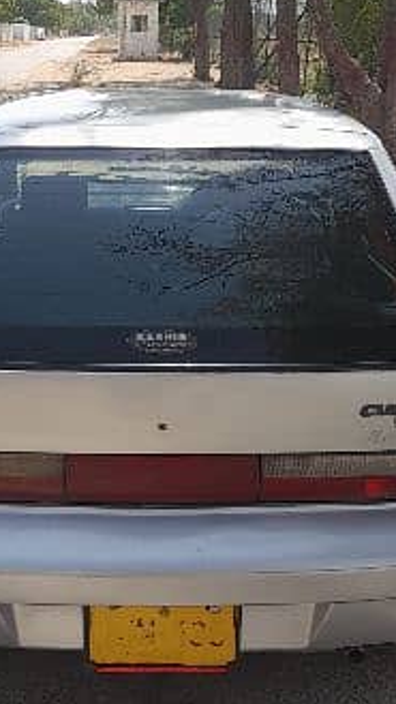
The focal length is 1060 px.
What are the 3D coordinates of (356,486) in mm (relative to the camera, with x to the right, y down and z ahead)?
(376, 321, 2540)

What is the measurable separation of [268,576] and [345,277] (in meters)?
0.80

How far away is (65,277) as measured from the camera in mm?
2665

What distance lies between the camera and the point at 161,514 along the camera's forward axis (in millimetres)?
2505

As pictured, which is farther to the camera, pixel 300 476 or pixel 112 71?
pixel 112 71

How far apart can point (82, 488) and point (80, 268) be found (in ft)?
1.88

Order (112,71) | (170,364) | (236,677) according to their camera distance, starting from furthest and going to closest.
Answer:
(112,71) > (236,677) > (170,364)

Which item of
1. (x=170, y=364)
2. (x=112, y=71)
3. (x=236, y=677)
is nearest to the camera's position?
(x=170, y=364)

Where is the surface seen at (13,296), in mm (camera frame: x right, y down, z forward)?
(-456, -138, 2613)

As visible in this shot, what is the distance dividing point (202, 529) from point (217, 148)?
1094 millimetres

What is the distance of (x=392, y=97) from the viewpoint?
1225cm

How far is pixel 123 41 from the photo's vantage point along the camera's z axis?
54852mm

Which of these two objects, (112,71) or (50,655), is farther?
(112,71)

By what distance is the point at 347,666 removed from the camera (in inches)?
129

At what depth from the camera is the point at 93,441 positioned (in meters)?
2.46

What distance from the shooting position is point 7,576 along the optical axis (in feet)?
7.90

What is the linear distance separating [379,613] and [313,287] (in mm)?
812

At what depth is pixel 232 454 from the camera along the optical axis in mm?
2483

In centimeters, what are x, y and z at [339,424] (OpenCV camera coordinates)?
(33, 17, 249)

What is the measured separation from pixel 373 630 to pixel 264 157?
4.23ft

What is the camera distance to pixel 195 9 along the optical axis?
1417 inches

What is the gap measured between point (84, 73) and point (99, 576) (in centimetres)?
4012

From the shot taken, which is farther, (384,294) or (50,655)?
(50,655)
